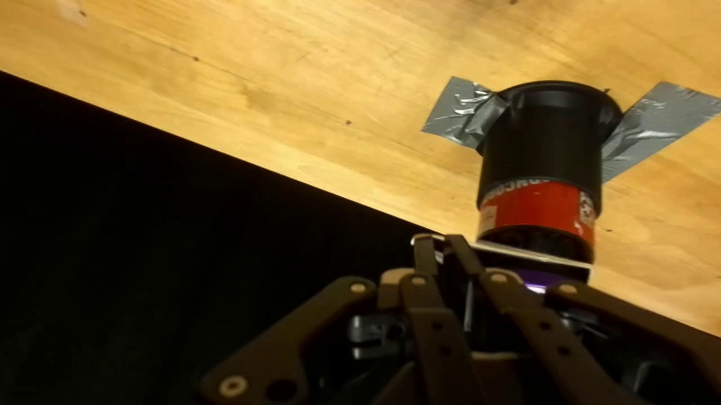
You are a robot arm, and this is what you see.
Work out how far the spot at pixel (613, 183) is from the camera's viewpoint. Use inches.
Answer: 14.2
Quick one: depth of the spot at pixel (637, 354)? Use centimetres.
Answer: 10.6
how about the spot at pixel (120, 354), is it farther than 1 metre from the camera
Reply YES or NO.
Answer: NO
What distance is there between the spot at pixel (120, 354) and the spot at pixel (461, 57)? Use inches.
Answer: 18.7
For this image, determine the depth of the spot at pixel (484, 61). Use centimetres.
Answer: 27.1
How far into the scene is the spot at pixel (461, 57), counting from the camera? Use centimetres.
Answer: 27.1
